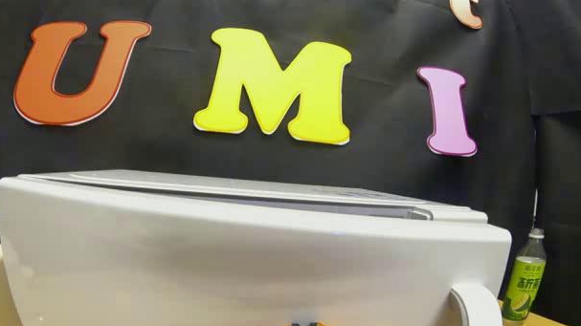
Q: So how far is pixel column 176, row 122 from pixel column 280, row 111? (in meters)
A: 0.220
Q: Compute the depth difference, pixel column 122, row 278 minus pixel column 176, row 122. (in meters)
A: -0.462
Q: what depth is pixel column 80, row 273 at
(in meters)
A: 0.120
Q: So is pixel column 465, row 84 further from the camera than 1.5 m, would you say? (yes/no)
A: No
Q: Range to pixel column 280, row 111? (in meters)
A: 0.649
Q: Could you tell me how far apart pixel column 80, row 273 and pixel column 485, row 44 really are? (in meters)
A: 1.171
